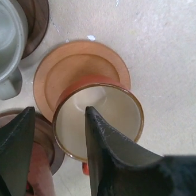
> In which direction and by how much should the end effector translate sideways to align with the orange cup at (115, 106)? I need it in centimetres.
4.7 centimetres to the right.
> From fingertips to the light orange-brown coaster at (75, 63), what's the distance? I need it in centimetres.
6.2 centimetres.
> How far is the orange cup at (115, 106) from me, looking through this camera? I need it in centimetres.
20.1 centimetres.
